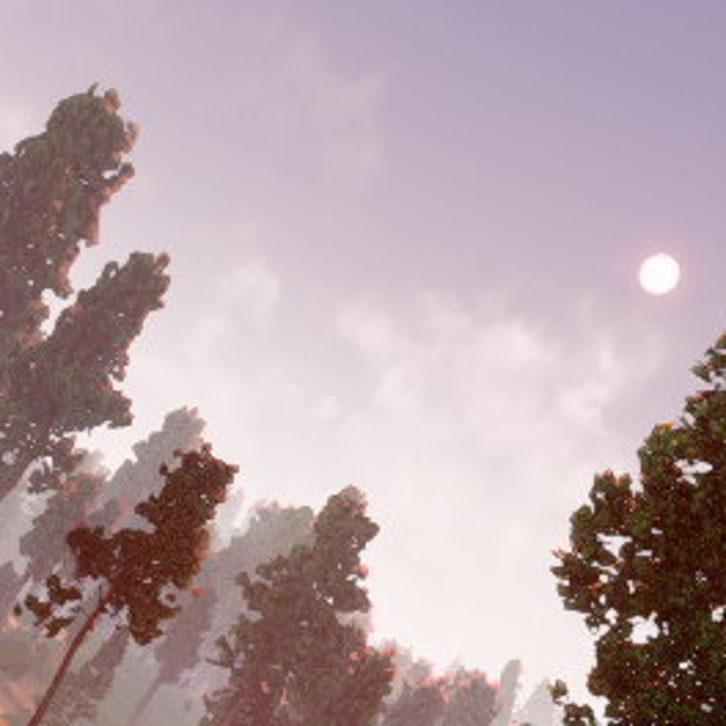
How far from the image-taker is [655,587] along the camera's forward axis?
34.1 m

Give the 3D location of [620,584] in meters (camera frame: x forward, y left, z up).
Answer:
(34.04, -10.30, -9.04)

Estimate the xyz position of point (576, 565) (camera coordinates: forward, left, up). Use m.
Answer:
(35.63, -8.91, -8.64)

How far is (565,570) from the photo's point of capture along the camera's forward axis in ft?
119

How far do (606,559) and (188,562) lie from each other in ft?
101

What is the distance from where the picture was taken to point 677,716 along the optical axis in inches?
1252

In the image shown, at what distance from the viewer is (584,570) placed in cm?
3553

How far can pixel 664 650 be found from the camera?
1372 inches

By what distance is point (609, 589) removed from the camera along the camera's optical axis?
35.7 meters

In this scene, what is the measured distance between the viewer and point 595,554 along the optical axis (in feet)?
113

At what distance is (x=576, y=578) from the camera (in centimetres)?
3558

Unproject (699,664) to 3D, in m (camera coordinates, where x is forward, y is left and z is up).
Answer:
(32.40, -13.05, -11.78)

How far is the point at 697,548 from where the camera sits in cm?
3495
